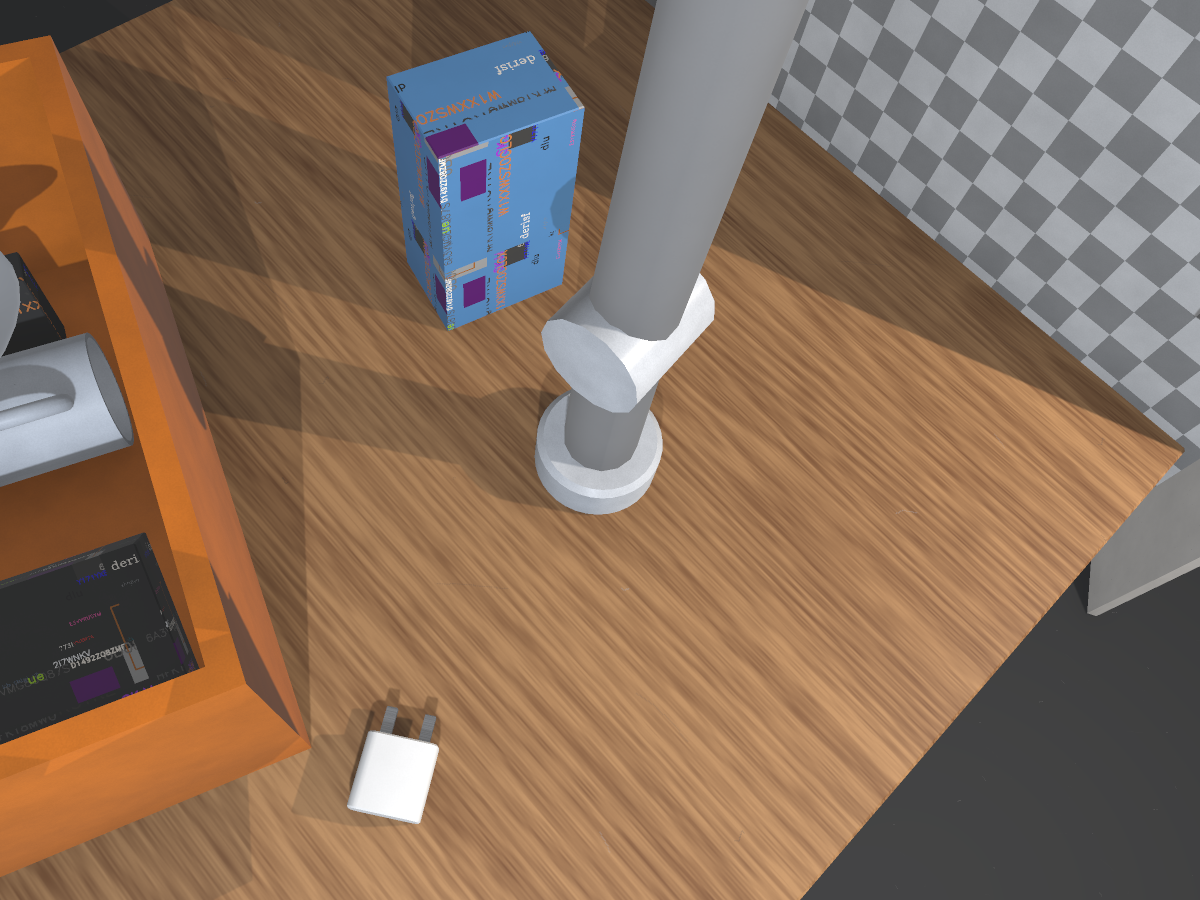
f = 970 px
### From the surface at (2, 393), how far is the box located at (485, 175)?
around 11.6 inches

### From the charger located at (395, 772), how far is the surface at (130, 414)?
around 11.3 inches

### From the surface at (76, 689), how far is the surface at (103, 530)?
around 5.1 inches

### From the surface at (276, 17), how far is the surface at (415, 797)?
around 24.2 inches

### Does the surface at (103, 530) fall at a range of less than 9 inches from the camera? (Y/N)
N

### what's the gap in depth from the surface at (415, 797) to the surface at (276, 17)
around 10.1 inches

